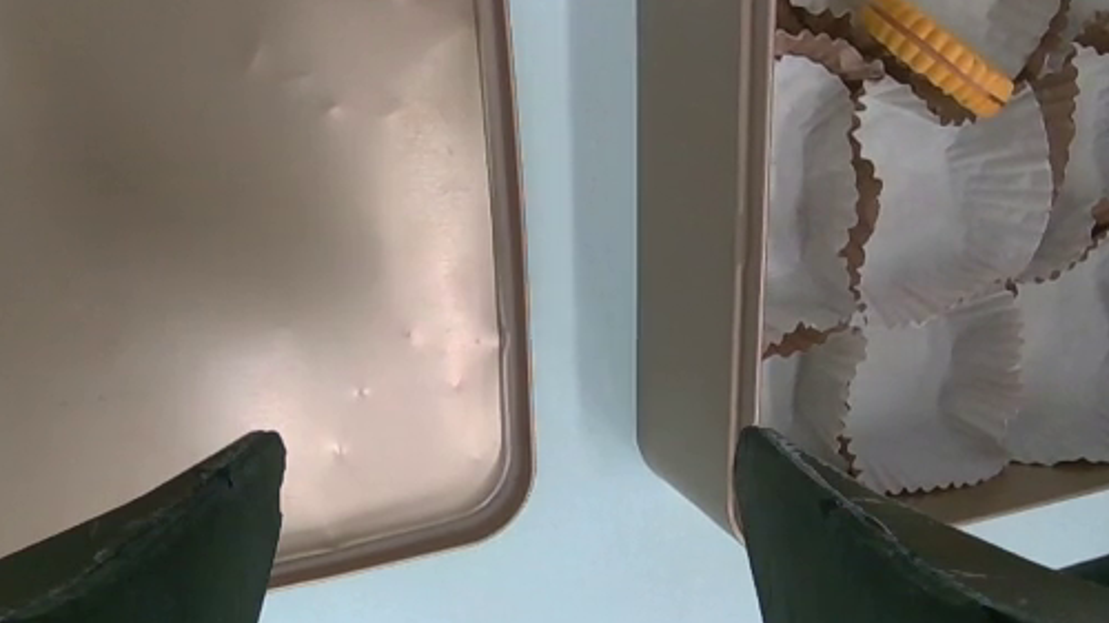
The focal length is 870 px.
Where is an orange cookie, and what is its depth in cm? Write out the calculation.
Pixel: (892, 18)
Edges: (867, 1), (1002, 105)
Span in pixels = sqrt((1002 - 867)^2 + (105 - 1)^2) = 170 px
Actual span ≈ 4.7 cm
Depth = focal length * actual span / span in pixels = 870 * 4.7 / 170 = 24.1 cm
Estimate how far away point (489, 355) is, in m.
0.248
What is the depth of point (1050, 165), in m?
0.265
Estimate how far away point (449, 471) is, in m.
0.254
